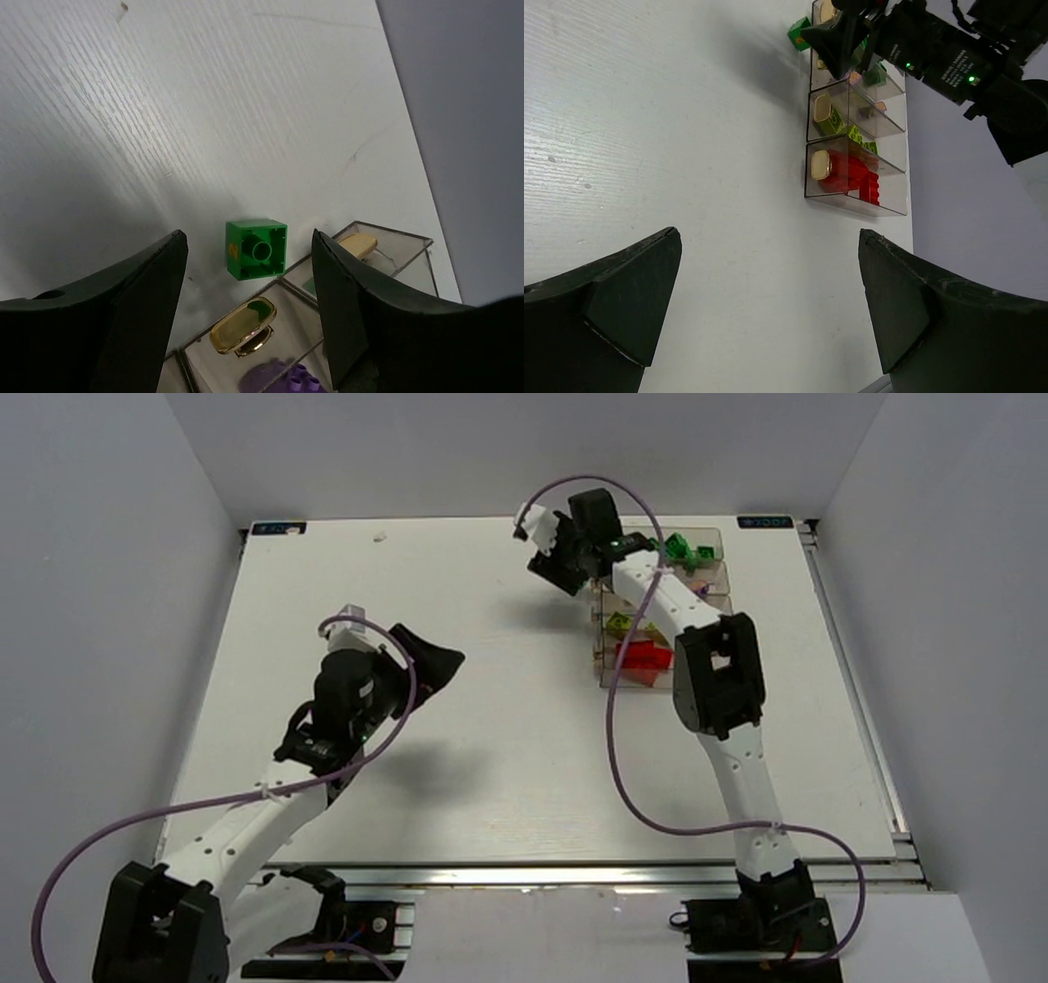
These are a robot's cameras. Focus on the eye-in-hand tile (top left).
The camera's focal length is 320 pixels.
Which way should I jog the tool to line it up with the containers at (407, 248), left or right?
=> right
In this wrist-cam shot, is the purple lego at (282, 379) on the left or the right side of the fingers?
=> right
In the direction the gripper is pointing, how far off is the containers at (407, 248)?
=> approximately 1.9 cm
